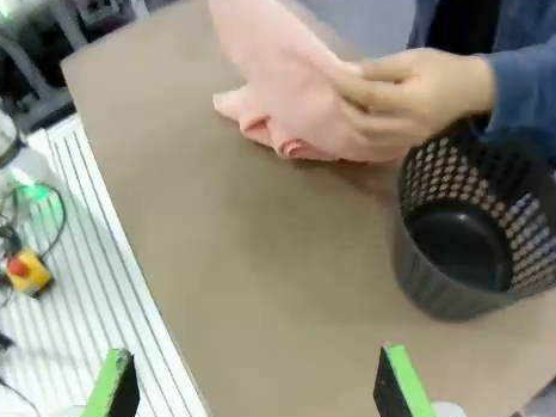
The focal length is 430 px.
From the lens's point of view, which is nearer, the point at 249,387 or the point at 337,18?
the point at 249,387

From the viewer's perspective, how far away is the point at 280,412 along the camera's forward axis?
1.885 ft

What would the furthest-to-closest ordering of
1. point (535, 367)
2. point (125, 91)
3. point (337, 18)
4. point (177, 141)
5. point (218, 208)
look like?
1. point (337, 18)
2. point (125, 91)
3. point (177, 141)
4. point (218, 208)
5. point (535, 367)

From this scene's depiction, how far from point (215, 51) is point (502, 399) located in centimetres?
89.5

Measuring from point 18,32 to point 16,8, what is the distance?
0.210 meters

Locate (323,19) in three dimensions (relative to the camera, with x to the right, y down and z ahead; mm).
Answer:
(272, -1061, 2280)

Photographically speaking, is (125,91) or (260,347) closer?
(260,347)

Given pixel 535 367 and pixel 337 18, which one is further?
pixel 337 18

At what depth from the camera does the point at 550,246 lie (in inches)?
20.13

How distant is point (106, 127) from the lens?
0.867 m

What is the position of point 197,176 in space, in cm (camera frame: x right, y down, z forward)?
(-14.6, -6.0, 78.1)

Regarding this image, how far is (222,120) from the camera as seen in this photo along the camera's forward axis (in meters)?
0.842

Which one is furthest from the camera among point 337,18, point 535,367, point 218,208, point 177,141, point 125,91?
point 337,18

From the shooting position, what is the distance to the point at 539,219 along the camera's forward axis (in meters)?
0.545

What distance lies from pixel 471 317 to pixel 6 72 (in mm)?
2511

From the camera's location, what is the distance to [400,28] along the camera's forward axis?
219.9 cm

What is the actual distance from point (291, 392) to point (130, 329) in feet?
1.224

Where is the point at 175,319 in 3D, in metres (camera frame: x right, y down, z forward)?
(-0.160, 0.174, 0.653)

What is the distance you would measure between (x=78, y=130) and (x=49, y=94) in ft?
3.811

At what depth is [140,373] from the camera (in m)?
0.748

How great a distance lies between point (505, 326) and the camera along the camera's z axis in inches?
23.82

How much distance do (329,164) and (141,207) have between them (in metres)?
0.348

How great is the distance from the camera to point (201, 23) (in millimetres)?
1007
